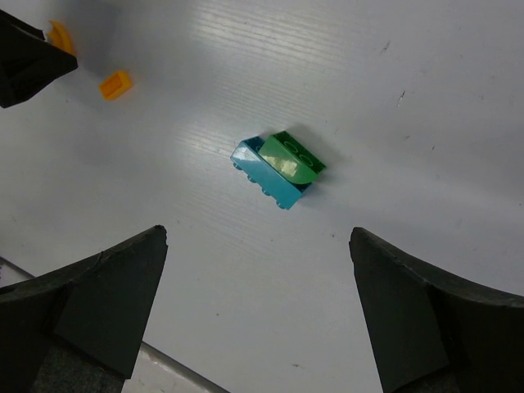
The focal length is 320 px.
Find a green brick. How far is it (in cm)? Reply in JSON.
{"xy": [293, 161], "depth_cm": 24.0}
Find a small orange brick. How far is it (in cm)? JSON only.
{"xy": [119, 82], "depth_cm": 30.8}
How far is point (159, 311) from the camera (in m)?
0.392
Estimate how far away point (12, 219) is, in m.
0.458
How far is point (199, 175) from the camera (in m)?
0.314
